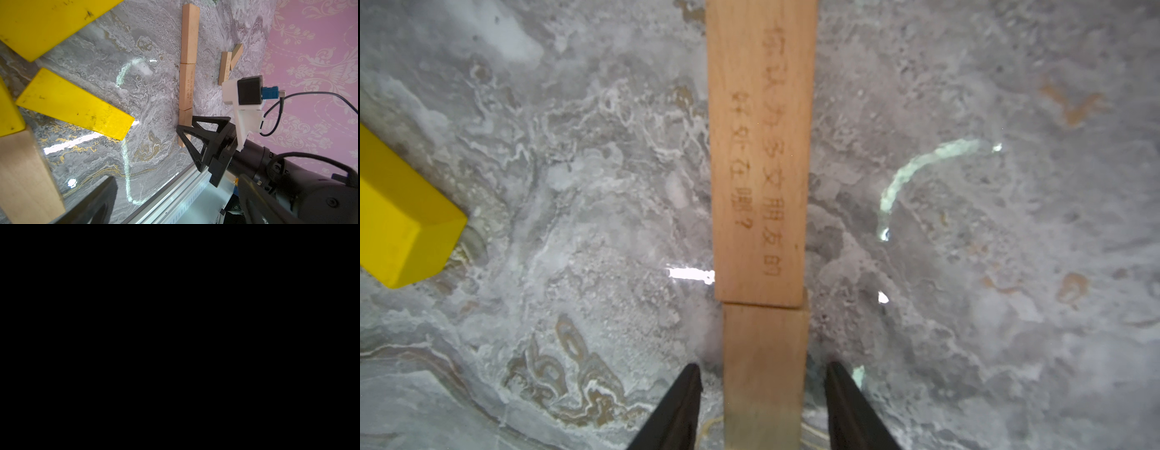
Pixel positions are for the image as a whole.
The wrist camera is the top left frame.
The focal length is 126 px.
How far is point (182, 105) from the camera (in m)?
0.226
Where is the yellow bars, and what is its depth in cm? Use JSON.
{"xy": [77, 108], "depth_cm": 11.1}
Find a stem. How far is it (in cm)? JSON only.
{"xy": [187, 77], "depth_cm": 21.0}
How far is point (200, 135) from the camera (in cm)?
19.4
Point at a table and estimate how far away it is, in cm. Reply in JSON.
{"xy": [151, 97], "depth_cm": 18.4}
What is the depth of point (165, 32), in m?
0.174
